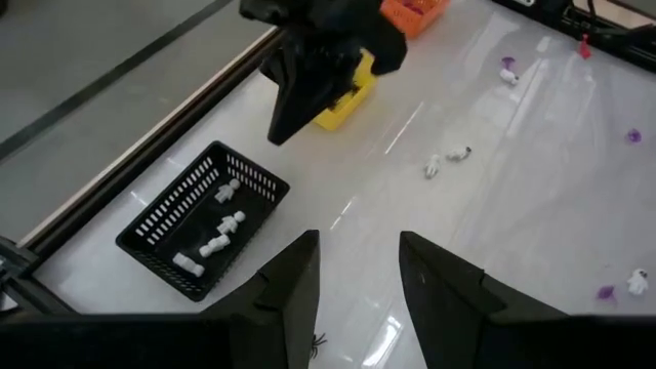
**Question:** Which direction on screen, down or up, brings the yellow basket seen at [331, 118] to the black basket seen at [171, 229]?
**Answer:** down

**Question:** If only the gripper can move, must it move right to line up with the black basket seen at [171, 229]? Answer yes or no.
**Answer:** no

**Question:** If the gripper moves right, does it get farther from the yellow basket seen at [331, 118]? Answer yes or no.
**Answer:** yes

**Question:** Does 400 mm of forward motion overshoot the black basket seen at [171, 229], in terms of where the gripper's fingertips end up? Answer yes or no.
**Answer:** yes

